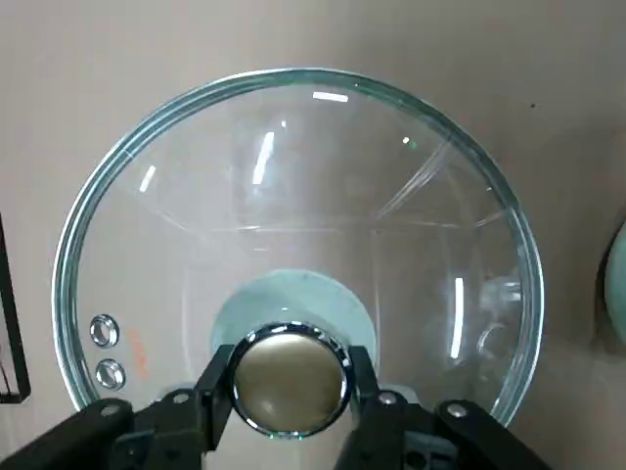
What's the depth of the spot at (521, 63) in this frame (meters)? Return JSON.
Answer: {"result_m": 0.35}
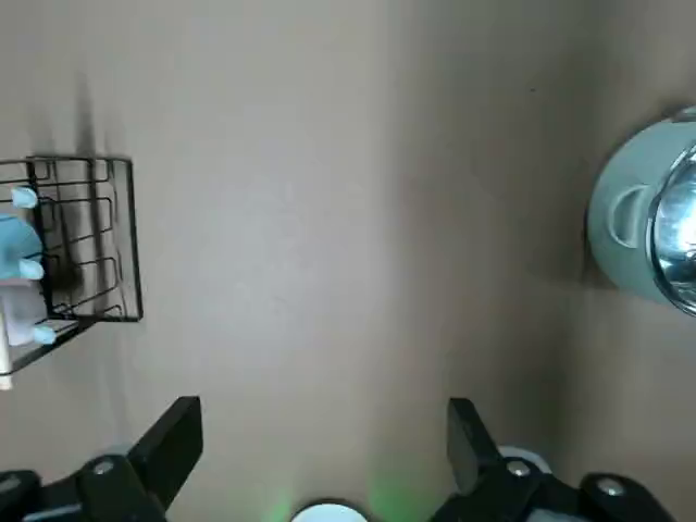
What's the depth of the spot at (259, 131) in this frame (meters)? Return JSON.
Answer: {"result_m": 0.56}
